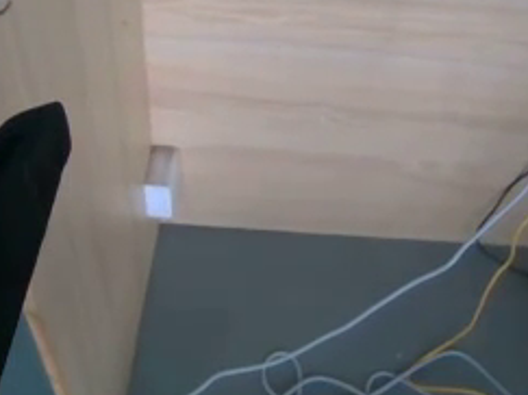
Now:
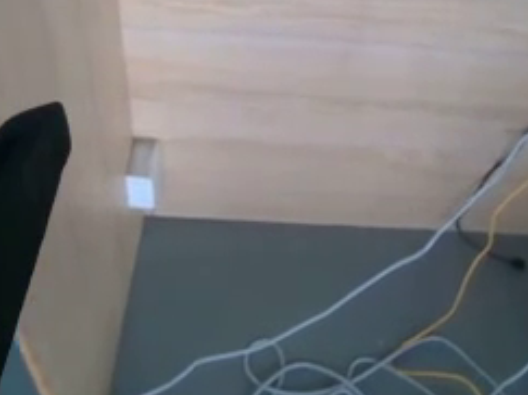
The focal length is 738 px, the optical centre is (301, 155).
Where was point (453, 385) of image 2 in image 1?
out of view
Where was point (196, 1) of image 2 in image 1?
[222, 10]
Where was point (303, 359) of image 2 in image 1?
[320, 373]
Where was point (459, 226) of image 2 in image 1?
[481, 240]
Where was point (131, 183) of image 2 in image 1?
[149, 191]
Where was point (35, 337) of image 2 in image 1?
[60, 355]
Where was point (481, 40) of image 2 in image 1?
[510, 53]
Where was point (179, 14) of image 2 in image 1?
[204, 22]
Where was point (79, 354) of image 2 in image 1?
[99, 369]
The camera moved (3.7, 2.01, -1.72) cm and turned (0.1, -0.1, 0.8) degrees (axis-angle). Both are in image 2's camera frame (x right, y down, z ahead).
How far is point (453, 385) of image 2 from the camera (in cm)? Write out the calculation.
Match in image 1: out of view, so can't triangulate
Depth ≈ 121.4 cm
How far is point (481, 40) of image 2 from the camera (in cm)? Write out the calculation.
Match in image 1: (510, 53)
Lens distortion: small
With the camera's turn undone = (510, 53) rotated by (-0.1, 0.1, -0.8) degrees = (510, 51)
Parallax in x = 510 - 481 = 29 px
Pixels from centre = 510 - 301 = 209 px
Depth = (focal length × move right - pixels from centre × move ahead) / parallax = (738 × 3.7 - 209 × (-1.72)) / 29 = (2730.6 - (-359.48)) / 29 = 3090.08 / 29 = 106.6 cm
